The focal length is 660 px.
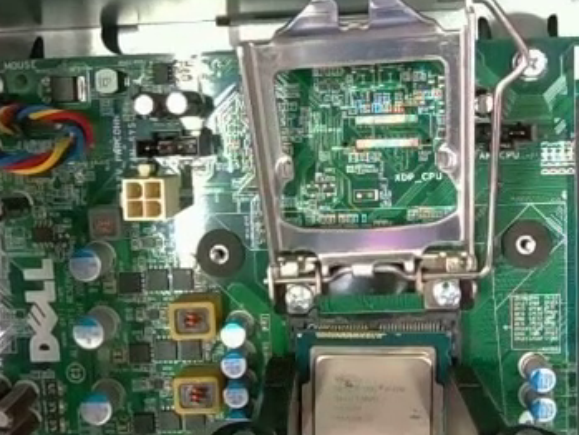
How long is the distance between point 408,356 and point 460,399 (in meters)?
0.021

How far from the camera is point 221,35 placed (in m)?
0.167

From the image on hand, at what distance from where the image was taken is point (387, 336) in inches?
6.29

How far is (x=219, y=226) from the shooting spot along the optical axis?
0.544 feet

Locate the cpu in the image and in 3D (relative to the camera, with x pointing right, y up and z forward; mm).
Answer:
(372, 405), at (20, -45, 160)

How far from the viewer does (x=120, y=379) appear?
0.573 ft

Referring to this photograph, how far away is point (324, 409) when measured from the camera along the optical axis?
16.1 cm

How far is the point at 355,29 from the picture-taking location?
0.128 meters

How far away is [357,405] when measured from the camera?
16.0 centimetres

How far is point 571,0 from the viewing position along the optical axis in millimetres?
157

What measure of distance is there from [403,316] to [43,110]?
9.4 centimetres

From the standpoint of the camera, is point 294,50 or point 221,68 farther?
point 221,68

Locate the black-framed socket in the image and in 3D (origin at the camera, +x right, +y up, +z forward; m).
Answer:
(398, 324), at (0.027, -0.026, 0.161)

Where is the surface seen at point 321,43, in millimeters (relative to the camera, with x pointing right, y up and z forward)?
(6, 35, 130)

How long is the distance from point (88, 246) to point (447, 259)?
3.41 inches

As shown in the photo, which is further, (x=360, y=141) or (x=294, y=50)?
(x=360, y=141)

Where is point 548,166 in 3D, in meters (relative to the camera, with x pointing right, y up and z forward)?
(0.063, 0.012, 0.154)

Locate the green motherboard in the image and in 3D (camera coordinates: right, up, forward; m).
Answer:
(32, 317), at (-0.065, -0.025, 0.175)

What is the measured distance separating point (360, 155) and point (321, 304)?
38mm
